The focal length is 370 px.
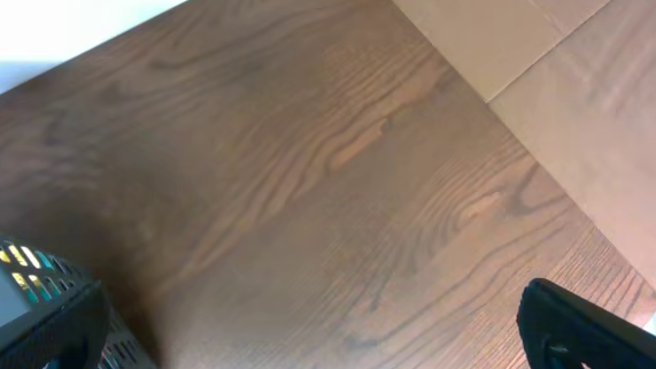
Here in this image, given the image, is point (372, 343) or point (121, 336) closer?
point (121, 336)

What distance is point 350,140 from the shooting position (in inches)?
21.69

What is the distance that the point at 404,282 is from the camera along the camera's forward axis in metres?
0.51

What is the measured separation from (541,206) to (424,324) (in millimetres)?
261

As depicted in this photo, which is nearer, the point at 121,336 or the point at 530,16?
the point at 121,336

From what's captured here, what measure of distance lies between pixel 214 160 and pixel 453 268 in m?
0.37

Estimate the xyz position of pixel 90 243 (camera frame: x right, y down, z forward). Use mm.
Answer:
(-298, 73, 457)

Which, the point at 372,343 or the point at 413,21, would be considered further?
the point at 413,21

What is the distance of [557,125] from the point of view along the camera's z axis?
0.53m

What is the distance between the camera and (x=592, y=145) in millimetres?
504

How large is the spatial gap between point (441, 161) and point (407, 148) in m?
0.06

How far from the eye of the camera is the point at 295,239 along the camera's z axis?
0.50 m

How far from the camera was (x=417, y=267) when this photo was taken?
52.0 centimetres

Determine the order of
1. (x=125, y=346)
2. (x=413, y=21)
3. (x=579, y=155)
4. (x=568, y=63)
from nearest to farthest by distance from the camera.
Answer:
(x=125, y=346) < (x=568, y=63) < (x=579, y=155) < (x=413, y=21)

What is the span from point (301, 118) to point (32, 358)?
1.632 ft

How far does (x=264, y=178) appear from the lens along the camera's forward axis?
1.691ft

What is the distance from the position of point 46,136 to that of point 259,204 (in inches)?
11.67

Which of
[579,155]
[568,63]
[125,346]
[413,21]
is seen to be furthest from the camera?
[413,21]

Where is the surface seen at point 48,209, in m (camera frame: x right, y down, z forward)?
(-0.353, 0.032, 0.459)

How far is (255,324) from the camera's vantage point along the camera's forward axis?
467mm

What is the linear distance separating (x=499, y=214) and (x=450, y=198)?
7.8 cm

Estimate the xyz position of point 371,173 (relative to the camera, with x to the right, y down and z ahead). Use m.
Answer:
(0.063, -0.017, 0.544)

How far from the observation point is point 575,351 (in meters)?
0.08
